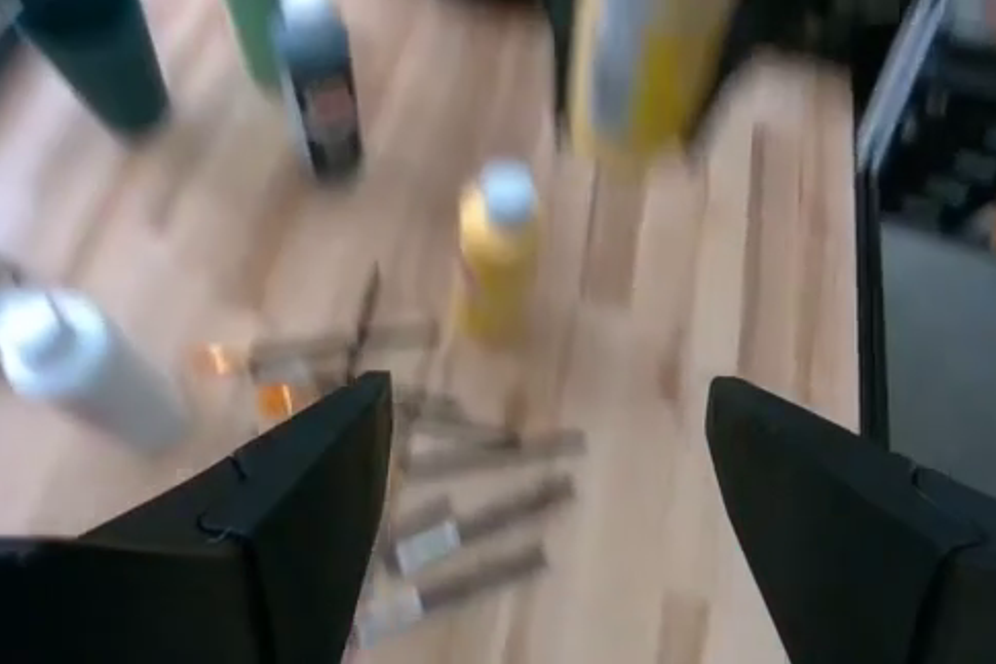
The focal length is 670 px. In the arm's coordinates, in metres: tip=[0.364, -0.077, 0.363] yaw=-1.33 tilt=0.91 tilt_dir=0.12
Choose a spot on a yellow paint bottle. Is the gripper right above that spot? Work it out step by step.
Yellow paint bottle: pixel (500, 200)
Going straight down, the gripper lands at: (430, 629)
Error right in the image ≈ 0.017 m
Error up in the image ≈ 0.188 m
Image right, in the arm's axes = (cos(yaw), sin(yaw)) = (cos(-1.33), sin(-1.33)) = (0.238, -0.971)
Image up, in the arm's axes = (-sin(yaw), cos(yaw)) = (0.971, 0.238)
Move = error right × image right + error up × image up = 0.017 × (0.238, -0.971) + 0.188 × (0.971, 0.238) = (0.187, 0.028) m
Goal = tip + move = (0.364, -0.077) + (0.187, 0.028) = (0.551, -0.049) m
Distance to move = √(0.187² + 0.028²) = 0.189 m
Lined up (within 0.02 m)? 0.189 ≥ 0.02, so no
